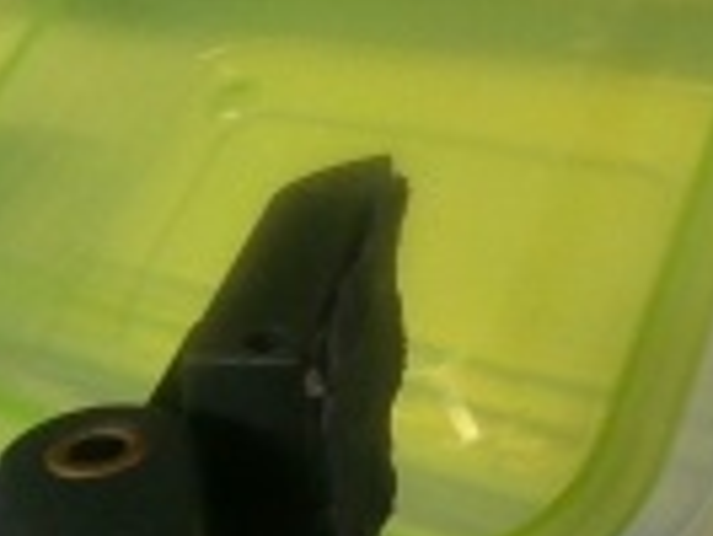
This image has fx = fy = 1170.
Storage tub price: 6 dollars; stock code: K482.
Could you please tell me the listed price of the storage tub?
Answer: 6 dollars
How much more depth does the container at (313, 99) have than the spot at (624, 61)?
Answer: Approx. 0.031 m
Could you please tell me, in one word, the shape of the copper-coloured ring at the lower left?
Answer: Round
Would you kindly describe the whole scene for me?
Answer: A dark gripper finger reaches up from the bottom left of a slightly blurry close-up view. Behind it is a translucent yellow-green surface with raised edges, like the inside of a plastic container. A few bright reflections show on the plastic.
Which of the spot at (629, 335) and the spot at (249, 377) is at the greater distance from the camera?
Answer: The spot at (629, 335)
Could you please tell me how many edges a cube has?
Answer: A cube has twelve edges.
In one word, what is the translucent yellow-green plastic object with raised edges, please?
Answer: Container
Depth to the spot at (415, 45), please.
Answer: Approx. 0.208 m
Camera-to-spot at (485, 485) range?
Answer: Approx. 0.172 m
